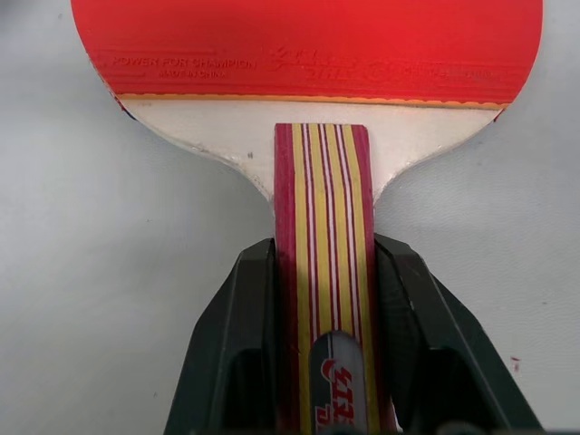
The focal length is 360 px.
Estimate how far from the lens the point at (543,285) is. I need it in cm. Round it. 12 centimetres.
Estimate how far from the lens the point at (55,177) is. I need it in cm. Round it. 12 centimetres.
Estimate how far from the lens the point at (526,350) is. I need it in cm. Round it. 11 centimetres.
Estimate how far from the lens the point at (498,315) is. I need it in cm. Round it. 11 centimetres.
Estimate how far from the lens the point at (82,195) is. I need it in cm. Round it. 12 centimetres.
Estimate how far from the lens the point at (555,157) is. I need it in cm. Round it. 13 centimetres.
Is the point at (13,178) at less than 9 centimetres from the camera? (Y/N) N.
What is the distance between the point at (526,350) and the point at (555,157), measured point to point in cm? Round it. 7 centimetres.
